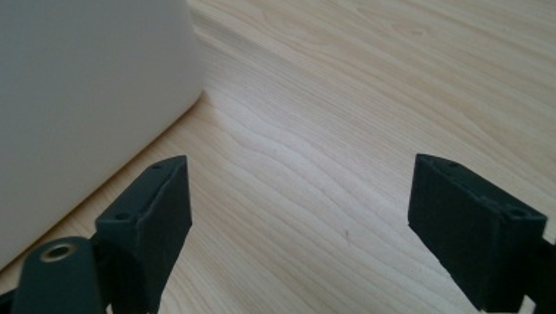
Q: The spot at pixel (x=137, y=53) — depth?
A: Around 17.5 cm
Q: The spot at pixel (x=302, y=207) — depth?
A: Around 21.2 cm
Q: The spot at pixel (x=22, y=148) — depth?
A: Around 15.2 cm
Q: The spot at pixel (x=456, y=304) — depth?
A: Around 18.1 cm
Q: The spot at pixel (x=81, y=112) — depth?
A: Around 16.7 cm
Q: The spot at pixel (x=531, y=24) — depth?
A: Around 29.1 cm
